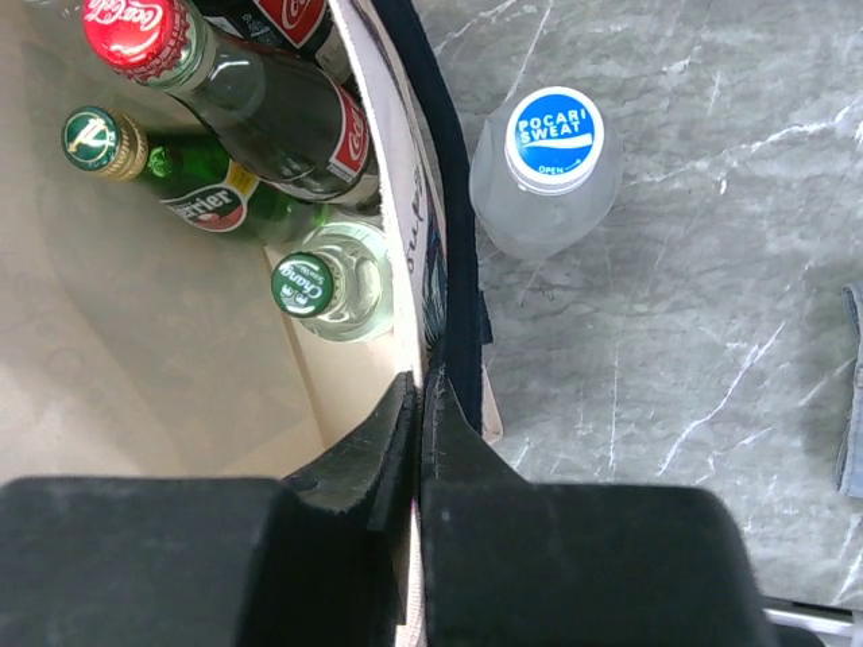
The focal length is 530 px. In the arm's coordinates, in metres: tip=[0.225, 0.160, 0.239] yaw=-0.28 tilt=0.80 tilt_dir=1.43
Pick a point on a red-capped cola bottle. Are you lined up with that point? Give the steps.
Red-capped cola bottle: at (283, 120)
Going straight down, the gripper lands at: (484, 320)
Offset right in the picture ≈ -0.062 m
Offset up in the picture ≈ 0.090 m
Picture right, in the arm's axes = (cos(yaw), sin(yaw)) = (cos(-0.28), sin(-0.28)) = (0.961, -0.276)
Picture up, in the arm's axes = (-sin(yaw), cos(yaw)) = (0.276, 0.961)
Move = offset right × picture right + offset up × picture up = -0.062 × (0.961, -0.276) + 0.090 × (0.276, 0.961) = (-0.035, 0.104) m
Target = tip + move = (0.225, 0.160) + (-0.035, 0.104) = (0.190, 0.264) m
Length of the move = √((-0.035)² + 0.104²) = 0.110 m
Lined up (within 0.02 m)? 0.110 ≥ 0.02, so no
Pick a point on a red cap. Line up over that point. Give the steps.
Red cap: at (136, 34)
Going straight down, the gripper lands at: (484, 320)
Offset right in the picture ≈ -0.072 m
Offset up in the picture ≈ 0.094 m
Picture right, in the arm's axes = (cos(yaw), sin(yaw)) = (cos(-0.28), sin(-0.28)) = (0.961, -0.276)
Picture up, in the arm's axes = (-sin(yaw), cos(yaw)) = (0.276, 0.961)
Move = offset right × picture right + offset up × picture up = -0.072 × (0.961, -0.276) + 0.094 × (0.276, 0.961) = (-0.043, 0.110) m
Target = tip + move = (0.225, 0.160) + (-0.043, 0.110) = (0.182, 0.270) m
Length of the move = √((-0.043)² + 0.110²) = 0.118 m
Lined up already (within 0.02 m)? 0.118 ≥ 0.02, so no
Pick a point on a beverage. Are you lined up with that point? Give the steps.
Beverage: at (333, 283)
Going straight down, the gripper lands at: (484, 320)
Offset right in the picture ≈ -0.049 m
Offset up in the picture ≈ 0.029 m
Picture right, in the arm's axes = (cos(yaw), sin(yaw)) = (cos(-0.28), sin(-0.28)) = (0.961, -0.276)
Picture up, in the arm's axes = (-sin(yaw), cos(yaw)) = (0.276, 0.961)
Move = offset right × picture right + offset up × picture up = -0.049 × (0.961, -0.276) + 0.029 × (0.276, 0.961) = (-0.039, 0.041) m
Target = tip + move = (0.225, 0.160) + (-0.039, 0.041) = (0.186, 0.201) m
Length of the move = √((-0.039)² + 0.041²) = 0.057 m
Lined up (within 0.02 m)? 0.057 ≥ 0.02, so no
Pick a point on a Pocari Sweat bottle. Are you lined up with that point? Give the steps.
Pocari Sweat bottle: at (546, 169)
Going straight down, the gripper lands at: (484, 320)
Offset right in the picture ≈ 0.035 m
Offset up in the picture ≈ 0.064 m
Picture right, in the arm's axes = (cos(yaw), sin(yaw)) = (cos(-0.28), sin(-0.28)) = (0.961, -0.276)
Picture up, in the arm's axes = (-sin(yaw), cos(yaw)) = (0.276, 0.961)
Move = offset right × picture right + offset up × picture up = 0.035 × (0.961, -0.276) + 0.064 × (0.276, 0.961) = (0.051, 0.052) m
Target = tip + move = (0.225, 0.160) + (0.051, 0.052) = (0.276, 0.212) m
Length of the move = √(0.051² + 0.052²) = 0.073 m
Lined up (within 0.02 m)? 0.073 ≥ 0.02, so no
